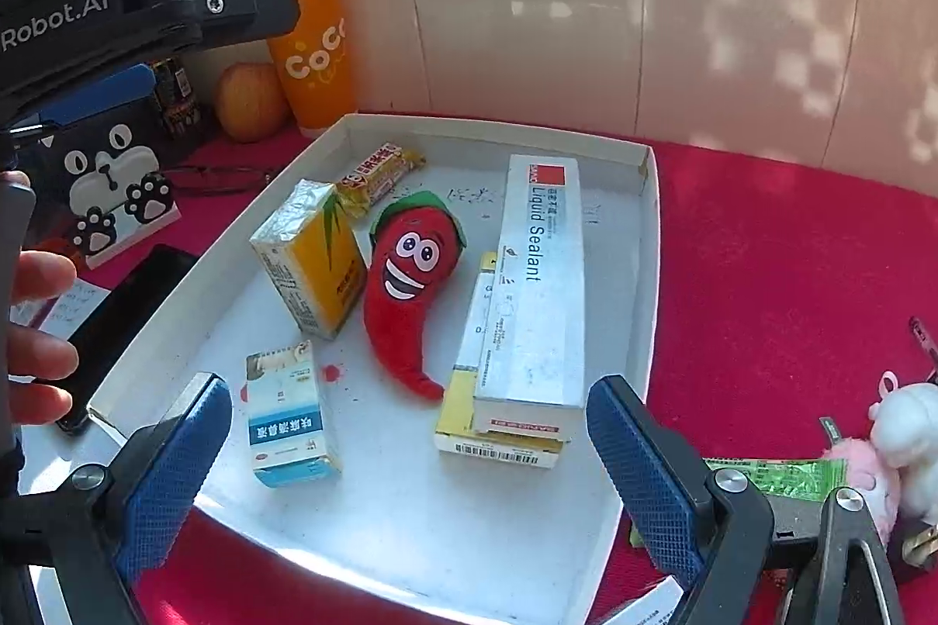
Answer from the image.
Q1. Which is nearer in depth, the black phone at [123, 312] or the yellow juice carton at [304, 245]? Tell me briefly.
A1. Going with the yellow juice carton.

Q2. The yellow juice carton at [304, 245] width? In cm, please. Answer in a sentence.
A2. It's about 5.1 cm across.

